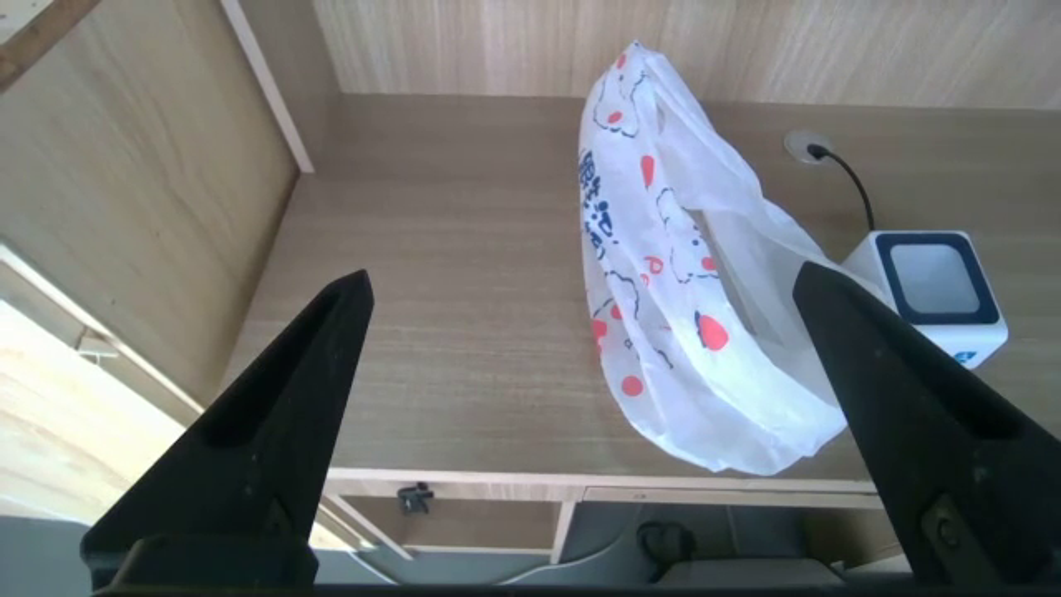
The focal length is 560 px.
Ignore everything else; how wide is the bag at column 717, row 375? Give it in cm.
It's about 21.0cm across.
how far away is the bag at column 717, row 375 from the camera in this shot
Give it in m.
The camera is 0.393m from the bag at column 717, row 375.
